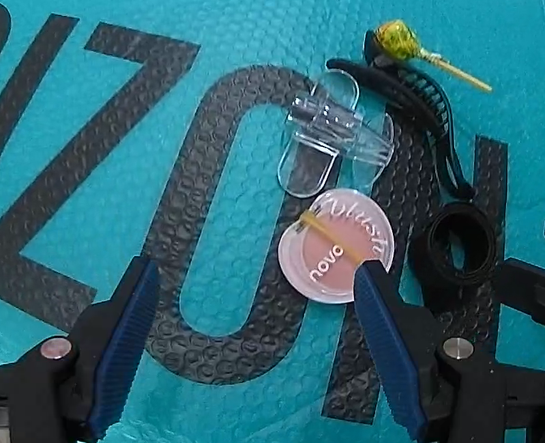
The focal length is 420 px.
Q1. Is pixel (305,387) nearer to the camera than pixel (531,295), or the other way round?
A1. Pixel (531,295).

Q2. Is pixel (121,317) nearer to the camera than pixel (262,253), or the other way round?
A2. Pixel (121,317).

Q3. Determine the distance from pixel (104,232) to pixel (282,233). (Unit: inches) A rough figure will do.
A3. ~3 inches.

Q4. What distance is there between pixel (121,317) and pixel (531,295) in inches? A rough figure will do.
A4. ~5 inches.

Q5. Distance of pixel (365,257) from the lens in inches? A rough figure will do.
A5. ~8 inches.

